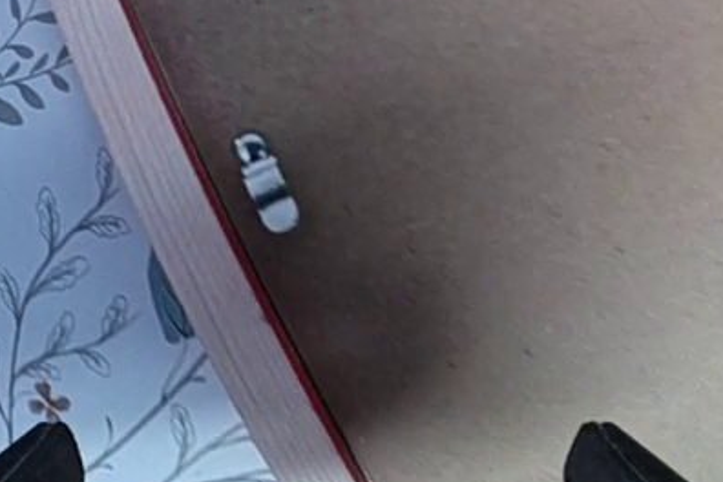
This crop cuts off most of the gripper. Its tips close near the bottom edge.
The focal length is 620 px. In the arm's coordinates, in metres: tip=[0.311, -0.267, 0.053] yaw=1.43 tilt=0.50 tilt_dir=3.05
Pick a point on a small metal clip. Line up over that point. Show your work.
Small metal clip: pixel (265, 183)
Spot straight below the gripper: (330, 396)
Gap right in the image ≈ -0.014 m
Gap up in the image ≈ 0.047 m
Image right, in the arm's axes = (cos(yaw), sin(yaw)) = (cos(1.43), sin(1.43)) = (0.140, 0.990)
Image up, in the arm's axes = (-sin(yaw), cos(yaw)) = (-0.990, 0.140)
Move = gap right × image right + gap up × image up = -0.014 × (0.140, 0.990) + 0.047 × (-0.990, 0.140) = (-0.048, -0.007) m
Target = tip + move = (0.311, -0.267) + (-0.048, -0.007) = (0.263, -0.274) m
Distance to move = √((-0.048)² + (-0.007)²) = 0.049 m
Lined up already (within 0.02 m)? 0.049 ≥ 0.02, so no
